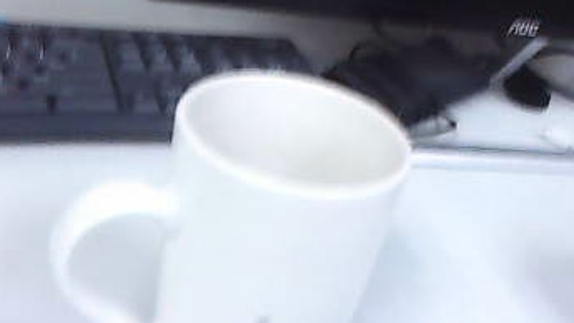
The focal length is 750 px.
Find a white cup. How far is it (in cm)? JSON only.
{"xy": [288, 163], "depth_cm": 31.5}
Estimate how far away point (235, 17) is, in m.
0.641
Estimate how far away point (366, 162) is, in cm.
29.4
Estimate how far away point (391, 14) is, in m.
0.515
